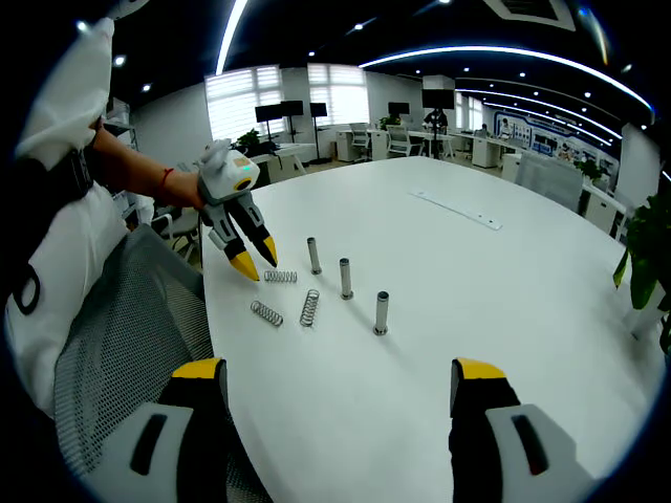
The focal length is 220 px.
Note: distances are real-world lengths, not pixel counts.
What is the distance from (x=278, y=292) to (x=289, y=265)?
2.65 inches

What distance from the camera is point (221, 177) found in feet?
0.79

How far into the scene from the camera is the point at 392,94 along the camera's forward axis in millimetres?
4714

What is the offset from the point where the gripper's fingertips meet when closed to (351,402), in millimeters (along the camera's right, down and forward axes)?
(8, 75, 54)

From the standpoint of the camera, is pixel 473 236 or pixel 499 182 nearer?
pixel 473 236

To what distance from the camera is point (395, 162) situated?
101.5 cm

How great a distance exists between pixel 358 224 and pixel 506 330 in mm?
356

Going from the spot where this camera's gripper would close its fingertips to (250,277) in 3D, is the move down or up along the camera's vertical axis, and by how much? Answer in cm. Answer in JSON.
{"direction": "up", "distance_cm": 3.6}

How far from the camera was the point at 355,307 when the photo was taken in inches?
11.10

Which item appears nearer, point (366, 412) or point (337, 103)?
point (366, 412)

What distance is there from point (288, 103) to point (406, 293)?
4775 mm

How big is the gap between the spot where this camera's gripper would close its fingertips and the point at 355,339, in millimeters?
121

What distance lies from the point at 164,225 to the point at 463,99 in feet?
26.75

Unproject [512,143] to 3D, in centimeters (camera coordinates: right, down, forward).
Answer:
(462.6, -312.6, 393.0)

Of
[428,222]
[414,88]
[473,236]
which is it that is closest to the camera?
[473,236]

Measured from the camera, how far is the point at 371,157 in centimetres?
415.6

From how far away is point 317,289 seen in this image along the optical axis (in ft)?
1.04

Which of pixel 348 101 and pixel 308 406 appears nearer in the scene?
pixel 308 406

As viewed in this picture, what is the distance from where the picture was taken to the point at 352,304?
0.29 meters

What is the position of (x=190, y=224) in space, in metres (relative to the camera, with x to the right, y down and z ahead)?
(-1.275, -0.297, 1.562)

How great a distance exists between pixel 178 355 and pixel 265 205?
1.681 feet

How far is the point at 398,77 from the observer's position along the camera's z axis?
4.50 m

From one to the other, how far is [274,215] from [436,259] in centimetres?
41.9

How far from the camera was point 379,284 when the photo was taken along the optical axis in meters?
0.32

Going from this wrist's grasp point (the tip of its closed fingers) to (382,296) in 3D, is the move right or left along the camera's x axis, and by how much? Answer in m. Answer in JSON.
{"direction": "right", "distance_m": 0.039}

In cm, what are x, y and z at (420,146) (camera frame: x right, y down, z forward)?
(141.3, -196.9, 329.3)

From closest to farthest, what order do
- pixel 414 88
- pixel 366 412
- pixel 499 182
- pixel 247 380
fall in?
pixel 366 412 < pixel 247 380 < pixel 499 182 < pixel 414 88
